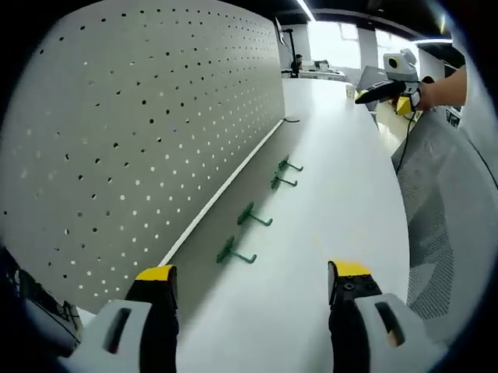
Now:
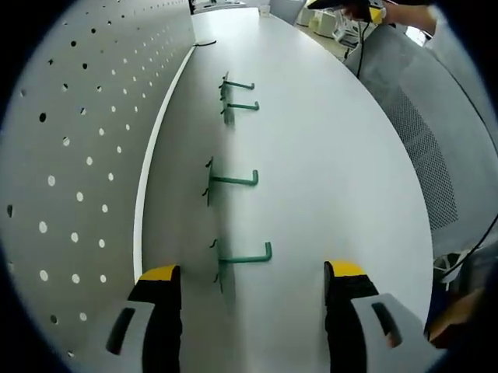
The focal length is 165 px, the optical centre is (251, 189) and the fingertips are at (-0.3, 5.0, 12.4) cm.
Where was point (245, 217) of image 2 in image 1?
[253, 241]
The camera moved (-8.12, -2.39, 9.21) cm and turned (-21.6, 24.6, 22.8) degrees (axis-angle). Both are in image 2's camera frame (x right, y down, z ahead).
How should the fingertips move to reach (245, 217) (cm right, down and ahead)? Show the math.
Match in image 1: (253, 241)
Lens distortion: small
Corrected for the turn = (253, 241) rotated by (21.6, -24.6, -22.8) degrees = (189, 189)
Disparity in x = 189 - 245 = -56 px
Pixels from centre = 189 - 251 = -62 px
Depth = (focal length * move right - pixels from centre * move ahead) / disparity = (165 * (-8.12) - (-62) * 9.21) / (-56) = (-1339.8 - (-571.02)) / (-56) = -768.78 / (-56) = 13.7 cm
Right of the camera = (x - centre x) * depth / focal length = (245 - 251) * 13.7 / 165 = -0.5 cm
Down from the camera = (y - centre y) * depth / focal length = (217 - 189) * 13.7 / 165 = 2.3 cm
From the fingertips = (right, down, depth) - fingertips = (-0.5, 2.3, 13.7) - (-0.3, 5.0, 12.4) = (-0.2, -2.7, 1.3) cm
Between the fingers? no
